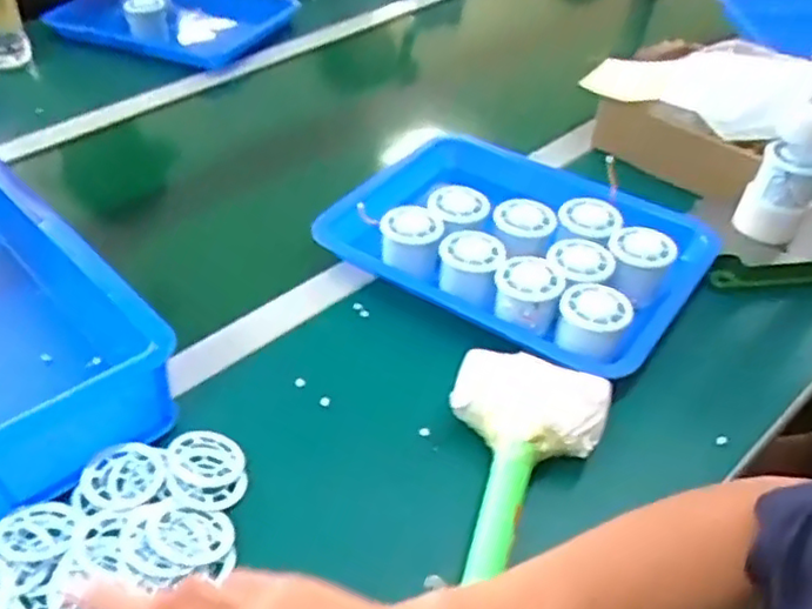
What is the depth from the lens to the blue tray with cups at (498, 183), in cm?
73.4
